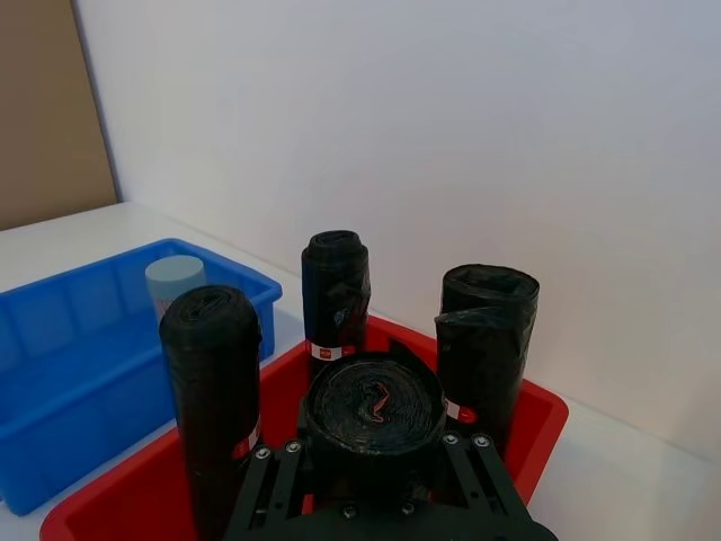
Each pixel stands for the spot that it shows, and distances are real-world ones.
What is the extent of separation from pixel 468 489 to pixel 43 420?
0.260 metres

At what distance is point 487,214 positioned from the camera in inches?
14.66

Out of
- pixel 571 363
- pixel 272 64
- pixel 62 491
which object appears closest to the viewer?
pixel 62 491

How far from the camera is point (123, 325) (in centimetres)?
45.2

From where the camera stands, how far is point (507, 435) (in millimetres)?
254

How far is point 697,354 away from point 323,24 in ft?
1.332

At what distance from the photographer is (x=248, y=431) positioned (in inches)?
8.41

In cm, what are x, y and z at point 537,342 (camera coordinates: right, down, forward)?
(15.7, 6.2, 38.7)

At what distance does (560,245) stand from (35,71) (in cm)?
74.6

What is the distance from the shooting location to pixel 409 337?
343 millimetres

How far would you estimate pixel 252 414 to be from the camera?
0.696 feet

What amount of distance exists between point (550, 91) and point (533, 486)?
0.837ft

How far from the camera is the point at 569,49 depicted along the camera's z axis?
294 mm

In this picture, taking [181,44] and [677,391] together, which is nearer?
[677,391]

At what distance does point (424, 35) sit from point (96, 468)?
1.326ft

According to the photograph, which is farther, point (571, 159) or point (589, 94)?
point (571, 159)

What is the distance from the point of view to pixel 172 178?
66.7 centimetres

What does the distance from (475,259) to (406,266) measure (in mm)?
78

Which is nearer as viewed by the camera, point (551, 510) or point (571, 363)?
point (551, 510)

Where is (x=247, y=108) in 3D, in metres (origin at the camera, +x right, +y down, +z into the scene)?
(-0.128, -0.187, 0.509)

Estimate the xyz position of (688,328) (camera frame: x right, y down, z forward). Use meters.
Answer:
(0.231, 0.040, 0.307)

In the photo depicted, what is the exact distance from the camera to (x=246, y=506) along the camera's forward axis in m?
0.121

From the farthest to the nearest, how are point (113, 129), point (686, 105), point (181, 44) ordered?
point (113, 129) > point (181, 44) > point (686, 105)
